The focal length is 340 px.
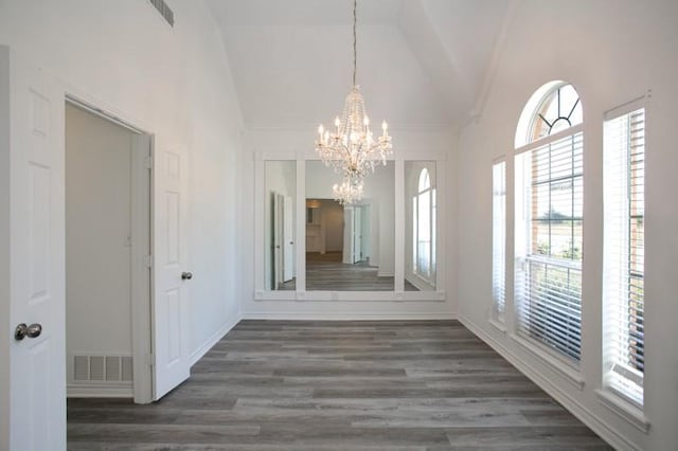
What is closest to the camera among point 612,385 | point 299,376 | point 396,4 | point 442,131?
point 612,385

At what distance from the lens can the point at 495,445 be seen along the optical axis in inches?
92.9

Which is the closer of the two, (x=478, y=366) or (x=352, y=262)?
(x=478, y=366)

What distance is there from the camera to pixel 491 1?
133 inches

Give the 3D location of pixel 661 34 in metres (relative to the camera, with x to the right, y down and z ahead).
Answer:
(1.83, -1.08, 1.92)

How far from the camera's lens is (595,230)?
2.46 meters

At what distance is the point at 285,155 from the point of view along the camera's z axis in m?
5.42

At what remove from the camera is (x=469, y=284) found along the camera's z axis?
4922 mm

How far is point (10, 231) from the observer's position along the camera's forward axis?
1.58 metres

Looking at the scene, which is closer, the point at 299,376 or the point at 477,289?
the point at 299,376

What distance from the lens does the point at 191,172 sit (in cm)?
360

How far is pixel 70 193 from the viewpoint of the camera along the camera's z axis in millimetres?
3027

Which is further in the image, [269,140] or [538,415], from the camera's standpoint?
[269,140]

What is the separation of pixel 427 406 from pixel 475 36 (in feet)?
12.5

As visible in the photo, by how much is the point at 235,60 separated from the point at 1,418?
439 cm

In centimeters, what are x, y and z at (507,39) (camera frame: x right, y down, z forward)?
(175, -193, 351)

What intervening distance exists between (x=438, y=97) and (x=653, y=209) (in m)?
3.54

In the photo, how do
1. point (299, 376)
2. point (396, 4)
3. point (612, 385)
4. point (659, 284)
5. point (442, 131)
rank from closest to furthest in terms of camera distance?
point (659, 284), point (612, 385), point (299, 376), point (396, 4), point (442, 131)

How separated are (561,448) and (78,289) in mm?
4027

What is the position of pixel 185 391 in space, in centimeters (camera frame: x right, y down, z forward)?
(-139, 151, 308)

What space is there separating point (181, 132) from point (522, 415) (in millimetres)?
3912

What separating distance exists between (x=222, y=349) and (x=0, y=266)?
2843 mm

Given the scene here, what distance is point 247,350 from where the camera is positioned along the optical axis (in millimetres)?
4043
